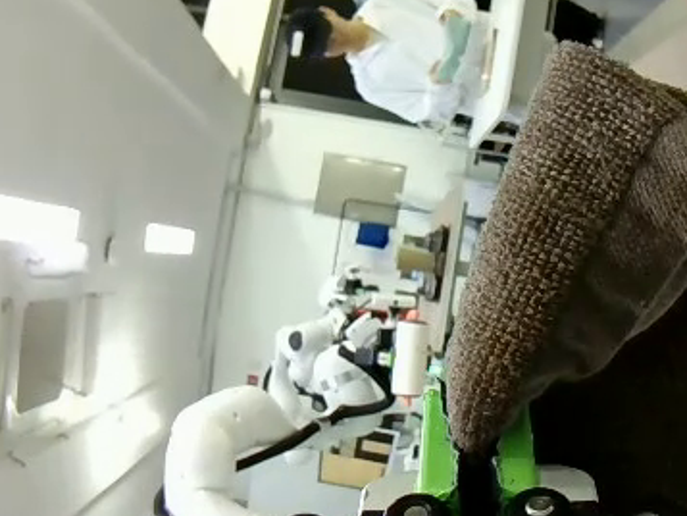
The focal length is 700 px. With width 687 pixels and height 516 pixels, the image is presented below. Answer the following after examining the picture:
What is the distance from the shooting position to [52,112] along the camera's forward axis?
2.804 metres

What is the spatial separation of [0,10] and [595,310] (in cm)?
264.5

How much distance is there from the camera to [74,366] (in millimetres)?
3339

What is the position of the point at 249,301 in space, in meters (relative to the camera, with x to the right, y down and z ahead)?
(-0.782, 0.357, 5.788)

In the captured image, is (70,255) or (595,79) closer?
(595,79)

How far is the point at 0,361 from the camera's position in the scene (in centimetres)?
262.7

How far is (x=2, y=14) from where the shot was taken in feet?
7.409

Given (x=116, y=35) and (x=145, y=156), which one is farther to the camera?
(x=145, y=156)

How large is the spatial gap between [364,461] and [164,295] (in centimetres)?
201.9

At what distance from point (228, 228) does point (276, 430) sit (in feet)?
15.560

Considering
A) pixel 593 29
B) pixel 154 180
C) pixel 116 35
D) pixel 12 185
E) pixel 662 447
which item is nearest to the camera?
pixel 662 447

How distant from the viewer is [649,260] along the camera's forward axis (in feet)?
0.365

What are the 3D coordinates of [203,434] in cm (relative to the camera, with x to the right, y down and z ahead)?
(-22.5, 27.5, 107.6)

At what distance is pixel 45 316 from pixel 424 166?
3.687 meters

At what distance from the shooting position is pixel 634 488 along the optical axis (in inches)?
5.24

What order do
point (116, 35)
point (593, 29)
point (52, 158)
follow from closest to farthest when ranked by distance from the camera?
point (52, 158), point (116, 35), point (593, 29)

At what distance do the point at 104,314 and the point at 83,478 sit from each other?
0.890m

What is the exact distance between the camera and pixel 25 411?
2.881m

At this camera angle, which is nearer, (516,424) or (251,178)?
(516,424)

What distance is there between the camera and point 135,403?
425.9cm

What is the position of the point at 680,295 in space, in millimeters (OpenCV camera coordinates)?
(65, 8, 126)

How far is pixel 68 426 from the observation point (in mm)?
3320

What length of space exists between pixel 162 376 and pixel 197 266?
2.981ft
